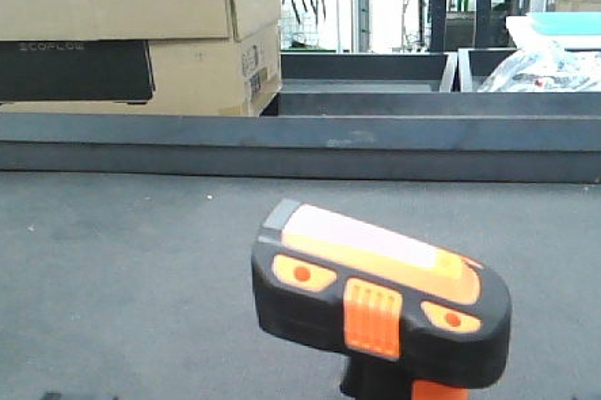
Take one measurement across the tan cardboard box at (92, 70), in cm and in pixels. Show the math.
Real size ≈ 8.7 cm
Edges: (91, 42), (94, 113)
Size in the image = √((94 − 91)² + (113 − 42)²) = 71 px
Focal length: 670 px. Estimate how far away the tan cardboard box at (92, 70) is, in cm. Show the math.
Depth = focal length × real size ÷ size in the image = 670 × 8.7 ÷ 71 = 82.1 cm
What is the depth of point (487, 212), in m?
0.72
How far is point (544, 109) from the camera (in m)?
0.99
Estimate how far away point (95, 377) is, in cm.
49.1
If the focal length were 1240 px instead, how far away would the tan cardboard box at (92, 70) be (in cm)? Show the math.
Depth = focal length × real size ÷ size in the image = 1240 × 8.7 ÷ 71 = 151.9 cm
